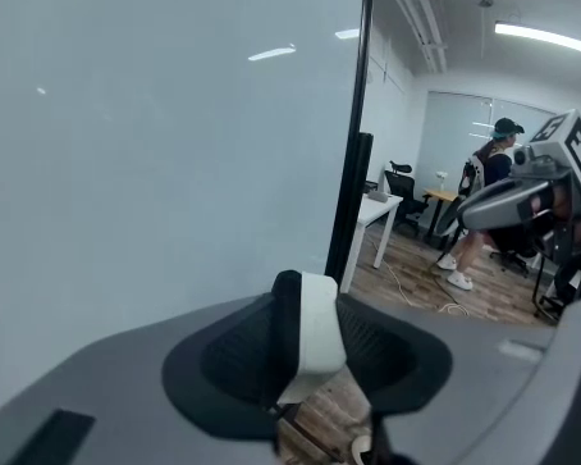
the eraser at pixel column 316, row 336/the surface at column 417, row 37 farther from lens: surface at column 417, row 37
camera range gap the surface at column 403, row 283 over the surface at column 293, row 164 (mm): 1613
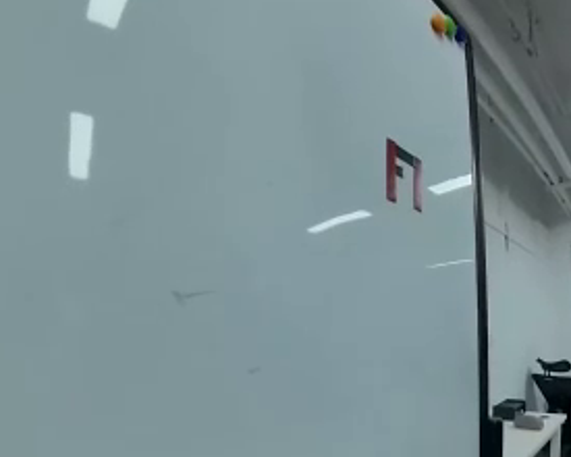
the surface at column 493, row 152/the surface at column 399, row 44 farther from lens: surface at column 493, row 152
